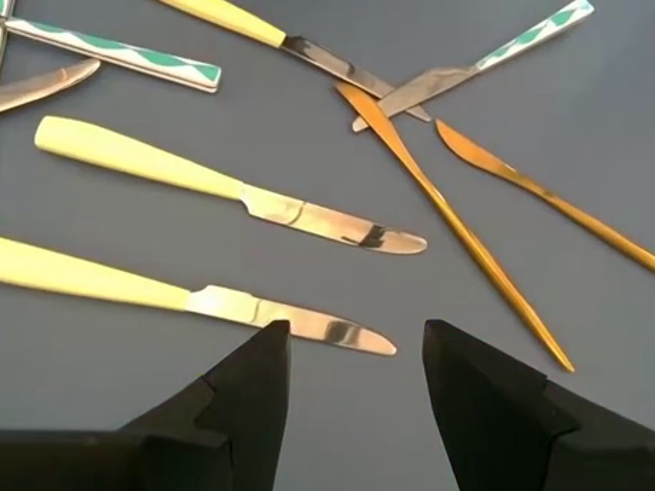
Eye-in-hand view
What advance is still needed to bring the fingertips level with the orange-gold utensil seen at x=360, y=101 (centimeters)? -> 21.0
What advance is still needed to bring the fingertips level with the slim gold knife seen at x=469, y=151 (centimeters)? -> 20.3
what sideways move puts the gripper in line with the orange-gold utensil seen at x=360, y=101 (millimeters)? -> right 19
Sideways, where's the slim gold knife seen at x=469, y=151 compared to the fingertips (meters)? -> right 0.089
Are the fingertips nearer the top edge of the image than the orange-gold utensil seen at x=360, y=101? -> no
